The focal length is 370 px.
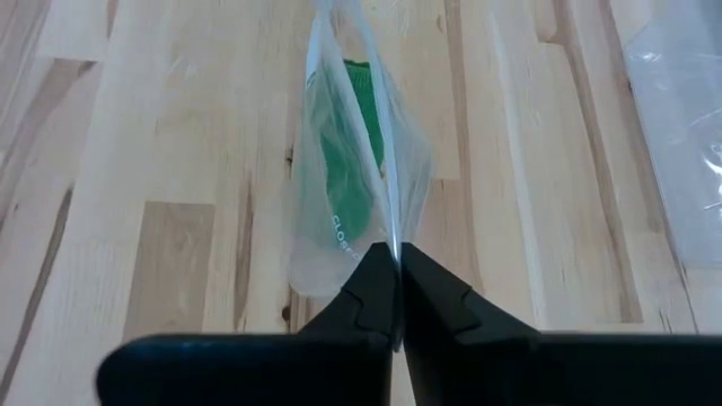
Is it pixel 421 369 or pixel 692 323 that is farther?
pixel 692 323

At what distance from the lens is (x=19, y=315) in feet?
0.69

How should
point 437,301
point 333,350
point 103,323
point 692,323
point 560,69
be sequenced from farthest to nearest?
1. point 560,69
2. point 692,323
3. point 103,323
4. point 437,301
5. point 333,350

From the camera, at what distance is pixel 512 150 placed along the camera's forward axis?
0.29 metres

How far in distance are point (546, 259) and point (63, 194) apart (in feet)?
1.09

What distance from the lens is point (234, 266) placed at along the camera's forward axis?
23.6cm

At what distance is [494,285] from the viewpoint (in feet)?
0.85

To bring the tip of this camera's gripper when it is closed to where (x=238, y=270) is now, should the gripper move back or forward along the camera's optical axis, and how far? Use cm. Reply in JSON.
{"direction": "forward", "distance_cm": 12.6}

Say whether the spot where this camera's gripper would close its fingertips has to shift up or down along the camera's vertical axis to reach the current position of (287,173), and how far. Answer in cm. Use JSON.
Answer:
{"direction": "up", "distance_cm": 3.9}

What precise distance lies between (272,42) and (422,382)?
28.2cm

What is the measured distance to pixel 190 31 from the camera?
282 mm

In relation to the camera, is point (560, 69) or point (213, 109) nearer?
point (213, 109)

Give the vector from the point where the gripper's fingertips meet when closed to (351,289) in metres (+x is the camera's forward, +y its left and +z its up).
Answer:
(-0.034, 0.012, 0.001)

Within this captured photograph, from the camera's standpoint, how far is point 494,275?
261 millimetres

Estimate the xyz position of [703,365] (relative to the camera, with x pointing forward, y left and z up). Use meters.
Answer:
(0.035, -0.033, -0.016)

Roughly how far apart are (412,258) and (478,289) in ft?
0.61

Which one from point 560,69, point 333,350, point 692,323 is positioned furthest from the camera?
point 560,69

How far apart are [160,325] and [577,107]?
1.181ft

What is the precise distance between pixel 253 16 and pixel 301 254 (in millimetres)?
197

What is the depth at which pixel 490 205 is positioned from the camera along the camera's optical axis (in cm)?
27.8

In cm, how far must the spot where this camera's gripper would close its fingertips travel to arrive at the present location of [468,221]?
17.6

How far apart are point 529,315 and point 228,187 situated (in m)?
0.23

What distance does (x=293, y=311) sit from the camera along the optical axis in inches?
9.20

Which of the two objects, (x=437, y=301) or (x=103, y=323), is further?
(x=103, y=323)

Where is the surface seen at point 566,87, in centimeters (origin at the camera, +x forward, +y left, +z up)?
(32.4, -18.3, 10.2)

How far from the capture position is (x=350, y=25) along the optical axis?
1.004 ft

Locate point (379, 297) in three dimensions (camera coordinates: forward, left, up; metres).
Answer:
(0.071, -0.004, -0.018)
